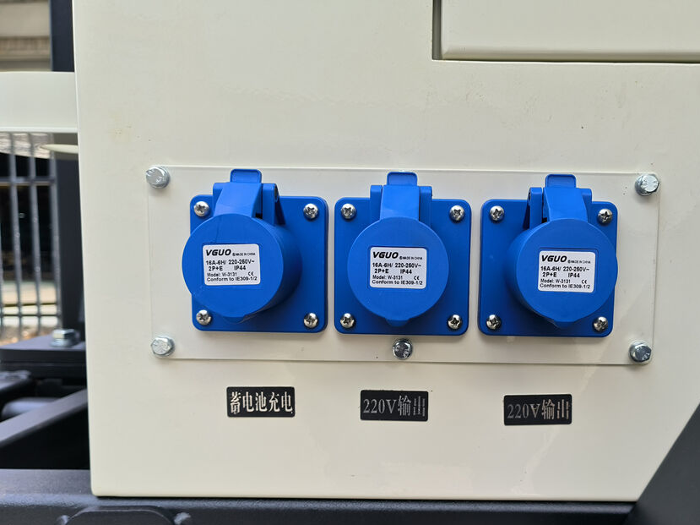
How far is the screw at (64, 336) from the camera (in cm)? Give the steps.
Edge pixels: (51, 337), (79, 337)
True size ≈ 2.9 cm
Apparent size = 79 − 51 = 28 px
Focal length ≈ 660 px
Distance from the camera = focal length × true size ÷ apparent size = 660 × 2.9 ÷ 28 = 68.4 cm
